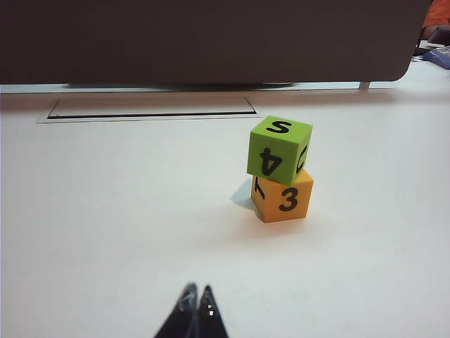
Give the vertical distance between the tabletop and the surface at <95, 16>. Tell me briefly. It's 6.0 in up.
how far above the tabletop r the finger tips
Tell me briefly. The tips are 5.9 in up.
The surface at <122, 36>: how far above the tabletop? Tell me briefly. It's 4.7 in up.
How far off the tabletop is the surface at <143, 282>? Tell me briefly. It's 0.0 in up.
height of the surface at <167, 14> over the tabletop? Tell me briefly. It's 6.3 in up.
